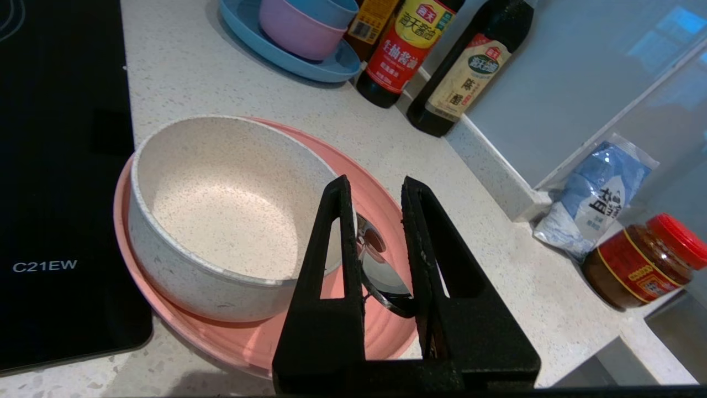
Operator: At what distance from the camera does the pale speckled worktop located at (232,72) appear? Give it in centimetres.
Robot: 36.4
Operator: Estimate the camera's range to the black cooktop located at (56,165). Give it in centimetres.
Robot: 19.5
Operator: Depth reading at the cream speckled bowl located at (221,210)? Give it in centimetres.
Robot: 23.3
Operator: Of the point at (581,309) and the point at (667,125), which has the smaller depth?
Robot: point at (581,309)
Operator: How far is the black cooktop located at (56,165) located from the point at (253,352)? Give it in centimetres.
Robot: 14.8
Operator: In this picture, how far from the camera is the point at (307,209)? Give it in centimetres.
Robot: 24.8
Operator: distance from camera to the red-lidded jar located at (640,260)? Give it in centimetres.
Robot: 41.0
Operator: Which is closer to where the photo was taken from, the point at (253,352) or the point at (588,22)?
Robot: point at (253,352)
